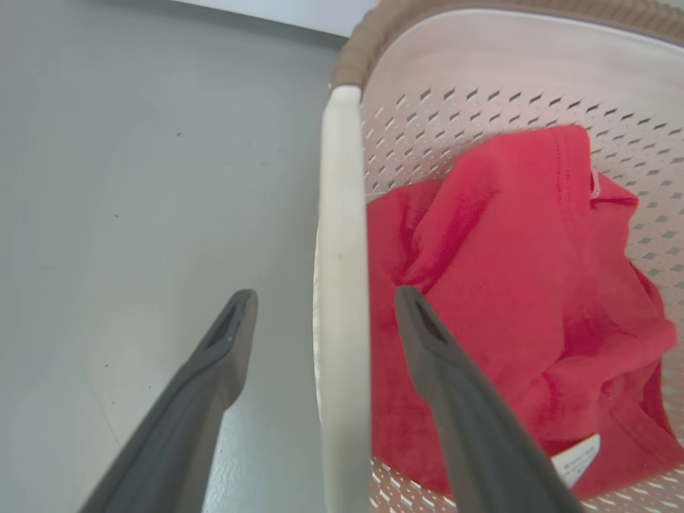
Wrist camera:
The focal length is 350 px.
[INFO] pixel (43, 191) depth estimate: 23.2 cm
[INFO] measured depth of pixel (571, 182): 18.4 cm
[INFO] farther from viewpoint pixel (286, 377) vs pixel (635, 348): pixel (286, 377)
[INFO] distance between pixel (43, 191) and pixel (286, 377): 21.6 cm
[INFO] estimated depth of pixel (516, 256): 16.5 cm
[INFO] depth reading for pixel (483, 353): 15.9 cm
